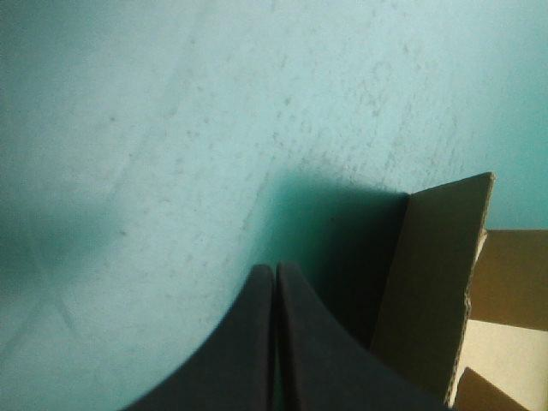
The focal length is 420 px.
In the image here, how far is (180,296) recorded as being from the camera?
20.7cm

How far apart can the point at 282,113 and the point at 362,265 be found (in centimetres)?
11.5

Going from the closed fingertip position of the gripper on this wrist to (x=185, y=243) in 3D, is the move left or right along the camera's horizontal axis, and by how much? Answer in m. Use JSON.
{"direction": "left", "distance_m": 0.043}

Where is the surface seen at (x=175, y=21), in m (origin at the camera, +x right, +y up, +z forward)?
(-0.045, 0.077, 0.201)

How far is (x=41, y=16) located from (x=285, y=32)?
122mm

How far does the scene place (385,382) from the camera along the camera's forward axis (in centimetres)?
6.5

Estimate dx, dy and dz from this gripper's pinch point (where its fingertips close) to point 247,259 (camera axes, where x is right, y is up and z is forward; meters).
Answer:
(-0.014, -0.009, 0.109)

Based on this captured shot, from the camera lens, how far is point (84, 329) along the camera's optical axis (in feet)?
0.600

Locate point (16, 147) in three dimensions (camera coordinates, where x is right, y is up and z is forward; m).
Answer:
(-0.099, 0.014, 0.167)

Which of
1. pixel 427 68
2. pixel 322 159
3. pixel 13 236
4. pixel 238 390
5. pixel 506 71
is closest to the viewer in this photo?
pixel 238 390

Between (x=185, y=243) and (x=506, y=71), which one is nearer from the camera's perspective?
(x=185, y=243)

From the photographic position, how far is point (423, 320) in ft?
0.793

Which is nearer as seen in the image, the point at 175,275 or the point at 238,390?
the point at 238,390

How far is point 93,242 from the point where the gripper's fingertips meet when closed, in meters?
0.101

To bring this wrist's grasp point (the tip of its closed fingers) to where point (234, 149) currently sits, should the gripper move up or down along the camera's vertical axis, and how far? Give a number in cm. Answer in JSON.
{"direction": "up", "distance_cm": 5.0}

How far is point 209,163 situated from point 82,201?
0.202 ft

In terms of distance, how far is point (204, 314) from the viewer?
21.5 cm

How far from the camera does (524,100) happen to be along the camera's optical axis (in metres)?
0.395

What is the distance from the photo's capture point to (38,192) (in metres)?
0.171

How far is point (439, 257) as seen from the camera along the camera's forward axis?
249 millimetres

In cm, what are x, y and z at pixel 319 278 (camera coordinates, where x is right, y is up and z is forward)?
(3.0, -5.8, 25.9)

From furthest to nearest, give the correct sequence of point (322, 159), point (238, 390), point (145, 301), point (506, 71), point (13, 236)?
point (506, 71) > point (322, 159) > point (145, 301) > point (13, 236) > point (238, 390)

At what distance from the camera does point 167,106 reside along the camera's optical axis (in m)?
0.200

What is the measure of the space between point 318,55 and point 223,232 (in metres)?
0.120

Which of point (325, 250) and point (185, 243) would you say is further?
point (325, 250)

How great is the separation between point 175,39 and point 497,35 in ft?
0.963

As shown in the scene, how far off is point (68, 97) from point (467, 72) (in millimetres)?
297
